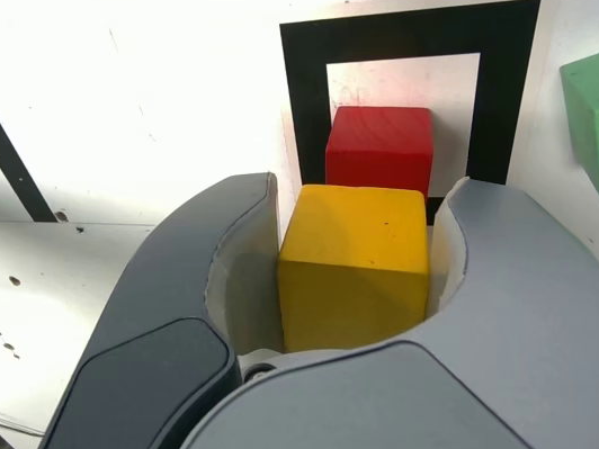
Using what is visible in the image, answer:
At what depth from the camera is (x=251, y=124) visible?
0.213 m

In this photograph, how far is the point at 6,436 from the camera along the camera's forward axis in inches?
22.32

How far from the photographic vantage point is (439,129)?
199 mm

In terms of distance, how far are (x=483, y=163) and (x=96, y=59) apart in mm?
189

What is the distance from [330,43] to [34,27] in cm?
14.1

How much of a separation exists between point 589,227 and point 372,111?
0.401 feet

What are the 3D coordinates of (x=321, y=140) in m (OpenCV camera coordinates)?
(0.010, -0.041, 0.212)

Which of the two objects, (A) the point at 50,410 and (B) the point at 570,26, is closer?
(B) the point at 570,26

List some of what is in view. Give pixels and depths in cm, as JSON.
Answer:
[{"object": "yellow cube", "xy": [354, 268], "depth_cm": 11.2}]

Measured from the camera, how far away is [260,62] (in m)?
0.192

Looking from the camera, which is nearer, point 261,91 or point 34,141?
point 261,91

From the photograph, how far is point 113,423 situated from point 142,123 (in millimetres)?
188

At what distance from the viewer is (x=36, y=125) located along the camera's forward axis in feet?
0.771

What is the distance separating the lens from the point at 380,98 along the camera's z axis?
194 mm

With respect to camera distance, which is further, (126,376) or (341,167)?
(341,167)

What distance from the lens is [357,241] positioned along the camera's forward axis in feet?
0.388

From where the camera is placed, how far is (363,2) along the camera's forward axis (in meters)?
0.171

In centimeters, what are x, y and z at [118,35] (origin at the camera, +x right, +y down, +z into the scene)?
(-8.3, -8.7, 19.5)
